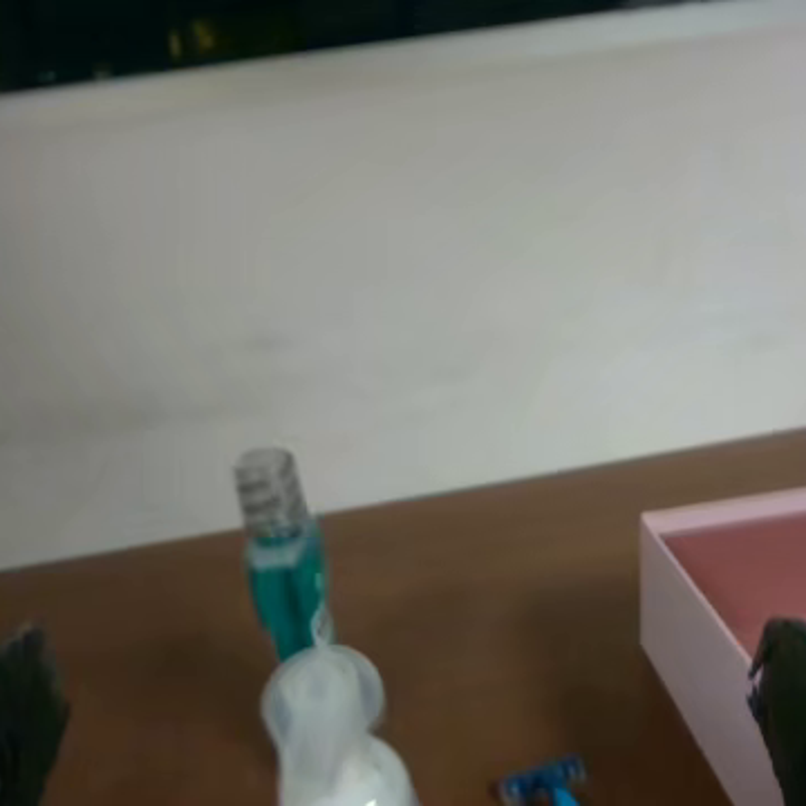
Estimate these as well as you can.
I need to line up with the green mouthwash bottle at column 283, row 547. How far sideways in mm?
left 65 millimeters
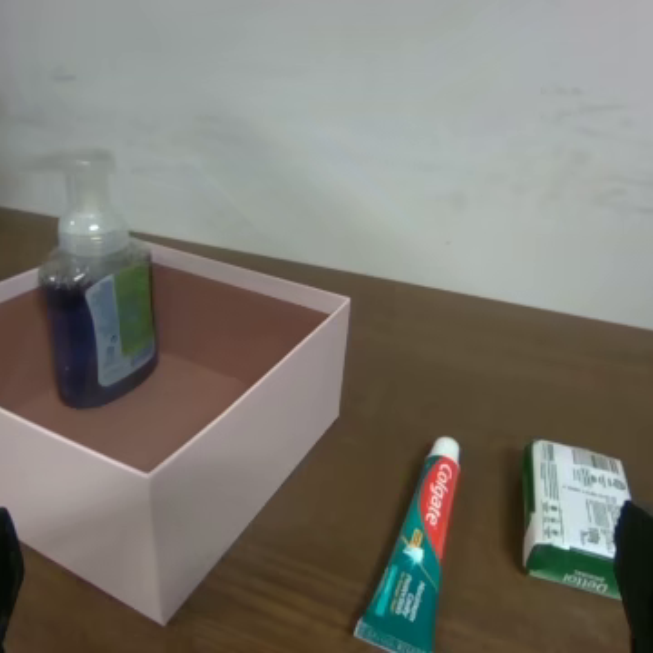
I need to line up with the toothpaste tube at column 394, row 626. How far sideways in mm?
right 40 millimeters
